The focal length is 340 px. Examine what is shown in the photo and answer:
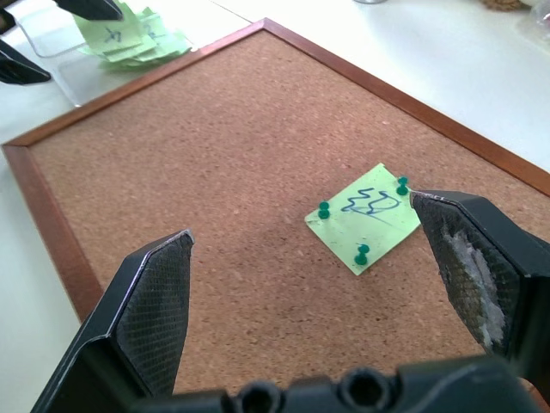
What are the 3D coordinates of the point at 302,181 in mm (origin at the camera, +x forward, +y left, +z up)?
(244, -22, 17)

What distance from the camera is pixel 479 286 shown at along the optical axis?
0.231 feet

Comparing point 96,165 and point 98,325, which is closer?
point 98,325

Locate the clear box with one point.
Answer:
(42,30)

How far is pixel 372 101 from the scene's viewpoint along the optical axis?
290mm

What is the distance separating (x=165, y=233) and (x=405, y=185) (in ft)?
0.551

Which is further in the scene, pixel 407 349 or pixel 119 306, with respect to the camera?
pixel 407 349

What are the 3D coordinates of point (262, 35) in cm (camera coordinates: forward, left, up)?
(35.7, 1.0, 18.1)

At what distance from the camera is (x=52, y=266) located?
0.220 meters

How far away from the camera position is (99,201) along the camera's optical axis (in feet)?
0.794

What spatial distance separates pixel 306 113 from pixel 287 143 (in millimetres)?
39

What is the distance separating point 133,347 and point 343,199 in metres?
0.188

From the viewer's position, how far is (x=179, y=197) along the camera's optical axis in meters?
0.240

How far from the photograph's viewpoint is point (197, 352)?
181 mm

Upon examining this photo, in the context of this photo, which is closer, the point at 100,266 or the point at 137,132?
the point at 100,266

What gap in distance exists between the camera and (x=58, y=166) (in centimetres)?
26.4

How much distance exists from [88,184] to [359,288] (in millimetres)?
207

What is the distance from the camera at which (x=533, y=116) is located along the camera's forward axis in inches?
10.97
